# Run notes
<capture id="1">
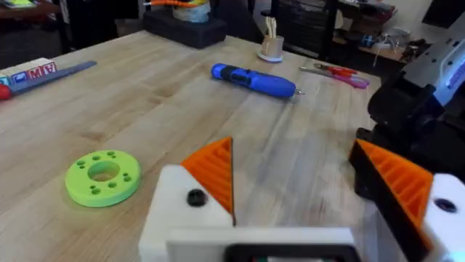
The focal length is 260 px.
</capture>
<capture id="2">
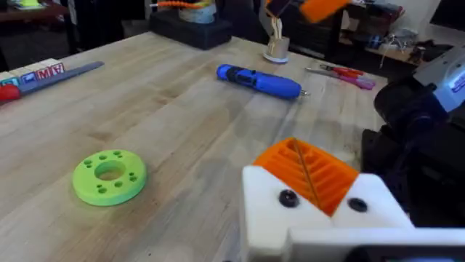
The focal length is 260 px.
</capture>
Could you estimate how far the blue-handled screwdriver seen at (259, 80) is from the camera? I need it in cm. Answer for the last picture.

61.2 centimeters

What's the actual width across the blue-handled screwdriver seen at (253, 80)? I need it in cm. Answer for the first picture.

4.5 centimeters

